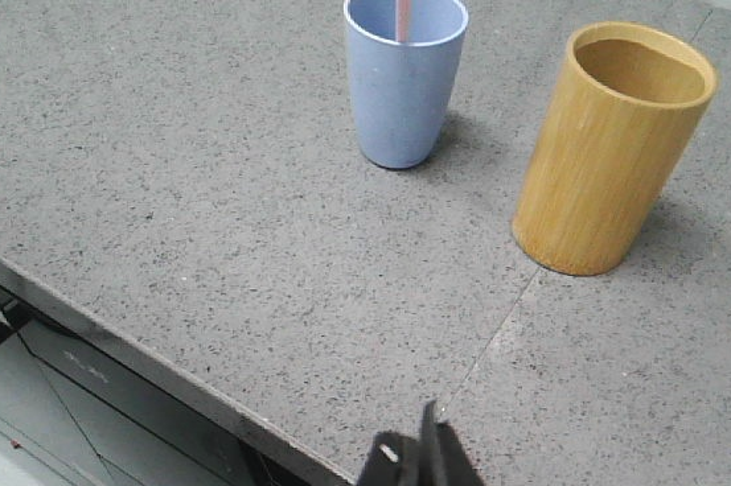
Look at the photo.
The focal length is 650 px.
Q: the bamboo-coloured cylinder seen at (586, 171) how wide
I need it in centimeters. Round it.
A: 8 cm.
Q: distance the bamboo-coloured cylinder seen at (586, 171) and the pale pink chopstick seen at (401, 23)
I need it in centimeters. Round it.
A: 13 cm.
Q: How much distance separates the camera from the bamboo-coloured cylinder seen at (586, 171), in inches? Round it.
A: 14 in.
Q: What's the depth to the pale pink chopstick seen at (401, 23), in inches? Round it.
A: 15 in.
